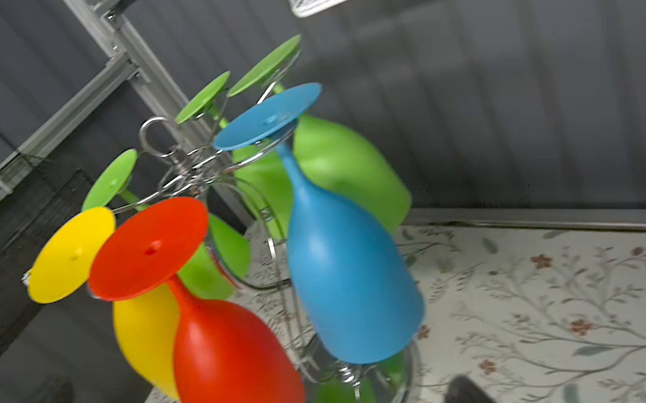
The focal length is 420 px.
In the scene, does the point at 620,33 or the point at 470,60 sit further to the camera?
the point at 470,60

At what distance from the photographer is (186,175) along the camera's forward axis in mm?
318

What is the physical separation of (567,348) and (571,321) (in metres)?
0.026

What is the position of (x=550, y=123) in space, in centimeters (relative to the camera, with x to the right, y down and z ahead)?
(23.4, -8.0, 47.6)

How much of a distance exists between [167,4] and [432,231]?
1.577ft

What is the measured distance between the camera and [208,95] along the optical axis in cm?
40.2

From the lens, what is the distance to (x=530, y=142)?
0.506 metres

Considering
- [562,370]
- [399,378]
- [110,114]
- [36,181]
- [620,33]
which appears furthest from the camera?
[110,114]

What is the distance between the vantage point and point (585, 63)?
1.364ft

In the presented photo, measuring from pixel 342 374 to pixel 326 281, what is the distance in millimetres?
256

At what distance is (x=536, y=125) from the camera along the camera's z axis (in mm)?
486

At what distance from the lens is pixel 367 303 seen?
0.282 metres

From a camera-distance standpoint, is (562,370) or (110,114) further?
(110,114)

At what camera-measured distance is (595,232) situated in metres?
0.496

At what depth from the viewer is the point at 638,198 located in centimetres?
50.7

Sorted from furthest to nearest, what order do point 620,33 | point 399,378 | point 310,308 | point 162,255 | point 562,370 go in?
point 399,378 > point 562,370 > point 620,33 > point 310,308 > point 162,255

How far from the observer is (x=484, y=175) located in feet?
1.870

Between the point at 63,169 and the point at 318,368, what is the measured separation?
45.0cm

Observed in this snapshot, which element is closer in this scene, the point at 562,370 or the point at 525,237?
the point at 562,370

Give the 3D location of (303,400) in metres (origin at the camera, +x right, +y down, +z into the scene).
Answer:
(-0.017, 0.133, 0.314)

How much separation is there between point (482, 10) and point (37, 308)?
54.6 centimetres

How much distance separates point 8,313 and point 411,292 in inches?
16.15

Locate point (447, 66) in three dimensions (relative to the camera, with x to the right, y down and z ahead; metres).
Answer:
(0.132, -0.140, 0.471)
